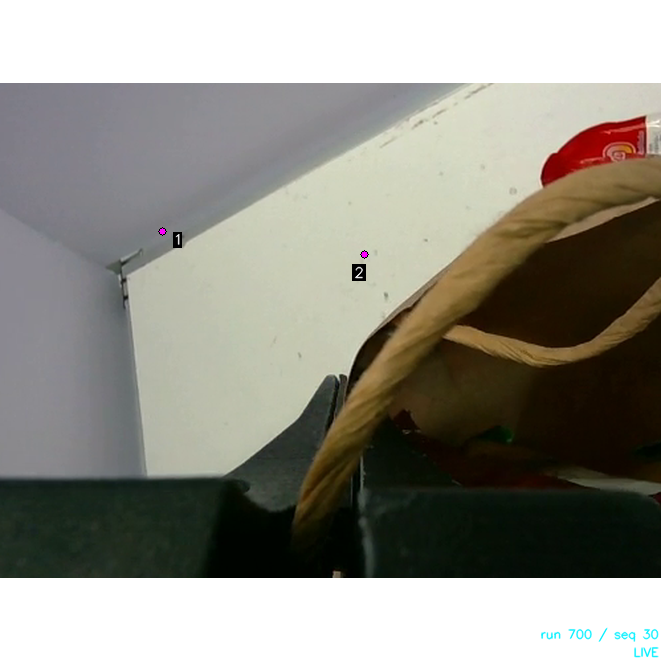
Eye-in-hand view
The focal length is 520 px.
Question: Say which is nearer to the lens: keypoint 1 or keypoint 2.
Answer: keypoint 2

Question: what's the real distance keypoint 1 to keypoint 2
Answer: 30.4 cm

